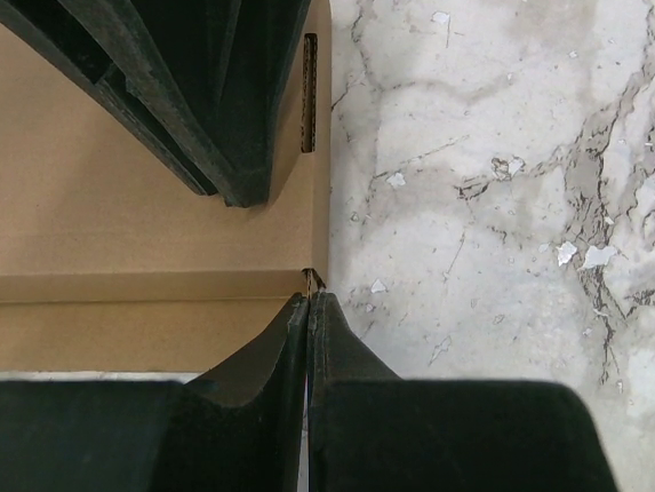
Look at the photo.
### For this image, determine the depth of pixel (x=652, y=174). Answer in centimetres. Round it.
Depth: 17 cm.

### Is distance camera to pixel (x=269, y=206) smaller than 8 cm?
No

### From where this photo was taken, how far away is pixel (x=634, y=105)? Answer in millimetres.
Depth: 175 mm.

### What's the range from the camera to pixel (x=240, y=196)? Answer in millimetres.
I'd say 131 mm.

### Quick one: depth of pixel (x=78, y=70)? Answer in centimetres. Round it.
Looks like 10 cm.

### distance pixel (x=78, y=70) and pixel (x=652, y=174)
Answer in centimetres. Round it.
Estimated: 19 cm.

